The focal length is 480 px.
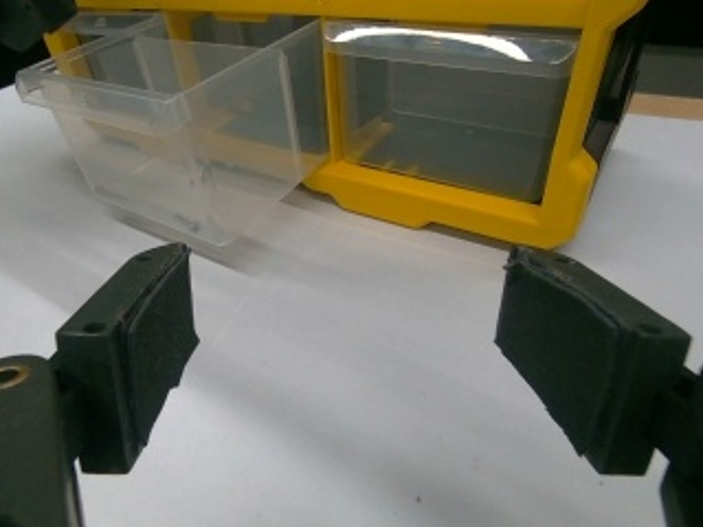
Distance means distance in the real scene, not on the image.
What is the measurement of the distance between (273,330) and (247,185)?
74 mm

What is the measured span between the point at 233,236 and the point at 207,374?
0.238 ft

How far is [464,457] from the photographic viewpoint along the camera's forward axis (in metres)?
0.171

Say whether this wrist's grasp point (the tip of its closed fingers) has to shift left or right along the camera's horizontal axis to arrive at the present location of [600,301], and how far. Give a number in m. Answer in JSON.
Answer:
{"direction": "right", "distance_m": 0.043}

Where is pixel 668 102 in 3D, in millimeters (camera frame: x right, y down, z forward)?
(264, -135, 421)

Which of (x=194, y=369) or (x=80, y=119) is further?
(x=80, y=119)

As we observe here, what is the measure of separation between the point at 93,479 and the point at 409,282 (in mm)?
161

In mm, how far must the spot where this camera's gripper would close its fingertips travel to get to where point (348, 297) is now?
124

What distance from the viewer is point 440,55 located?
211 millimetres

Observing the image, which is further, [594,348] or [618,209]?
[618,209]

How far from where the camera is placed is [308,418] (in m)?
0.184

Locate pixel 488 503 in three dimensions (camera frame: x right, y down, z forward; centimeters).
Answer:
(4.4, 7.8, 15.9)

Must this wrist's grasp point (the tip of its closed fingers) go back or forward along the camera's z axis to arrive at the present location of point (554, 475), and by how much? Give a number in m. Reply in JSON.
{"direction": "forward", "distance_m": 0.053}

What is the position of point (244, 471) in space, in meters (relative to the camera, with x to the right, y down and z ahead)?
(-0.038, 0.075, 0.169)

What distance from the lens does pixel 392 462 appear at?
0.559 ft

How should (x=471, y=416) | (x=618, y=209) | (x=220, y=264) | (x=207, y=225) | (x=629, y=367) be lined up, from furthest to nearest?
(x=618, y=209) → (x=220, y=264) → (x=207, y=225) → (x=471, y=416) → (x=629, y=367)

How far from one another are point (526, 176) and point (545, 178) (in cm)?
1.1

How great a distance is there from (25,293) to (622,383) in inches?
11.02

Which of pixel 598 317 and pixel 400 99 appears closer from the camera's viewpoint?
pixel 598 317

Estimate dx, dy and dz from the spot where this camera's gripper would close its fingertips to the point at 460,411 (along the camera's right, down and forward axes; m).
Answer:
(0.042, 0.050, 0.073)

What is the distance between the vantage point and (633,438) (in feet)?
0.264

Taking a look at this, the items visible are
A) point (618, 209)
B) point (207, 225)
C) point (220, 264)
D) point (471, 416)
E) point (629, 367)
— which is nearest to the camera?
point (629, 367)

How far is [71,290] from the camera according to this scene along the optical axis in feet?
0.816

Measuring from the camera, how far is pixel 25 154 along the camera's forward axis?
38.9 centimetres

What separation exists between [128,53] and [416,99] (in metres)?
0.175

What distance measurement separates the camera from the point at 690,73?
1.259m

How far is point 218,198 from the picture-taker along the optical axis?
0.222m
